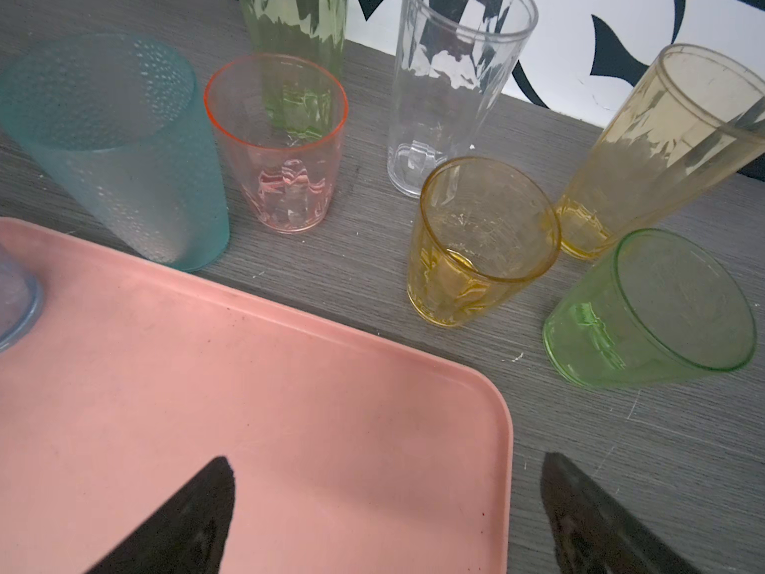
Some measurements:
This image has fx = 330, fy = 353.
If the frosted teal tumbler at [96, 102] switched sides relative to the gripper, would it end up on the camera's right? Answer: Yes
Someone facing the camera is told to glance toward the salmon-pink rectangular tray at [163, 371]. With 12 o'clock straight ahead, should they glance nearer 9 o'clock or 3 o'clock? Answer: 3 o'clock
